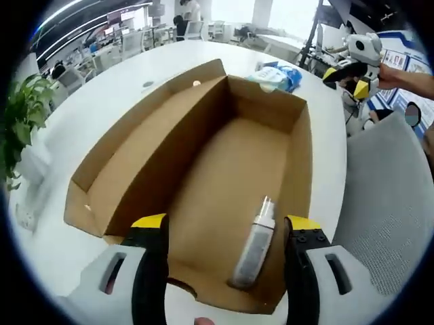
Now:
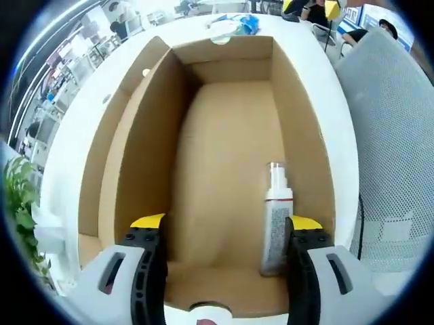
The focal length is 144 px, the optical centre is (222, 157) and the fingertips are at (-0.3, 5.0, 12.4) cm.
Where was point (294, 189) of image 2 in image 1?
[277, 222]
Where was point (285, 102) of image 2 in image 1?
[293, 157]
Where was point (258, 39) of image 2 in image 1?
[294, 99]
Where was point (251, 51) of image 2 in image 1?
[285, 106]
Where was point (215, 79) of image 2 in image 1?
[249, 116]
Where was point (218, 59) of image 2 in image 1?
[258, 101]
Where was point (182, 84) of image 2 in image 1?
[220, 108]
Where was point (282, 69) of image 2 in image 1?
[302, 130]
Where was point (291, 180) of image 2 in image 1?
[277, 215]
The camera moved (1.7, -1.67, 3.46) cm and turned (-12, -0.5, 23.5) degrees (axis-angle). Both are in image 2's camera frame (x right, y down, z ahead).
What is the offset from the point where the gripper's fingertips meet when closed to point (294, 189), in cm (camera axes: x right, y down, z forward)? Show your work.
Match in image 1: (277, 222)
Lens distortion: too large to triangulate
Depth ≈ 13.8 cm
Right of the camera ≈ 7.7 cm
Down from the camera ≈ 3.4 cm
From the fingertips = (right, down, depth) − fingertips = (7.7, 3.4, 13.8) − (-0.3, 5.0, 12.4) = (8.0, -1.6, 1.4) cm
Between the fingers? no
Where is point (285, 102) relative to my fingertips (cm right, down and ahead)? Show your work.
Match in image 1: (293, 157)
Lens distortion: too large to triangulate
Depth ≈ 15.5 cm
Right of the camera ≈ 7.6 cm
Down from the camera ≈ -6.7 cm
From the fingertips = (right, down, depth) − fingertips = (7.6, -6.7, 15.5) − (-0.3, 5.0, 12.4) = (7.9, -11.7, 3.1) cm
Between the fingers? no
